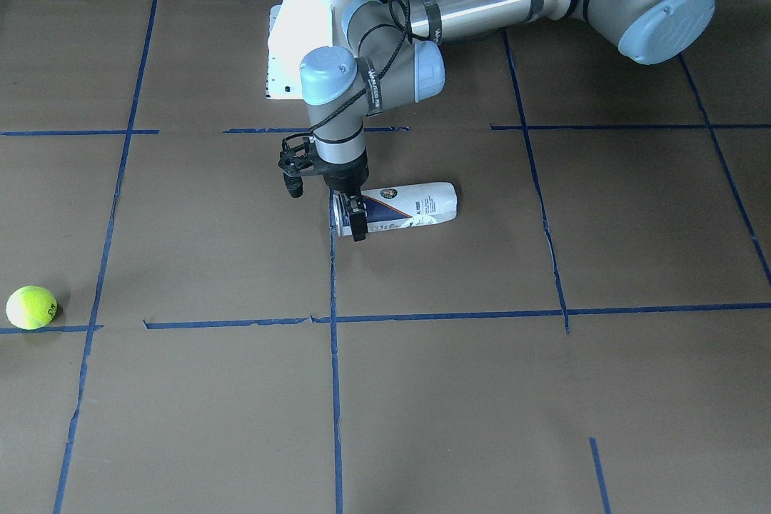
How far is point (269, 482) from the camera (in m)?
0.73
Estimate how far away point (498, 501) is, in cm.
72.8
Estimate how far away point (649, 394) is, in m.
0.81
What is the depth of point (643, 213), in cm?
95.0
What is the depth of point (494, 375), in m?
0.81
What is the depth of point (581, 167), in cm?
98.2
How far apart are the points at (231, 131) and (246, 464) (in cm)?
61.8
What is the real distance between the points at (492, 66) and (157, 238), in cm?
78.3
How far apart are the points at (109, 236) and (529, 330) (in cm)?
75.4
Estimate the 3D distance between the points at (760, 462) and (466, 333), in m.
0.49
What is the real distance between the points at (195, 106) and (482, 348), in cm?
73.6
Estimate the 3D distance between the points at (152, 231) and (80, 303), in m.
0.17
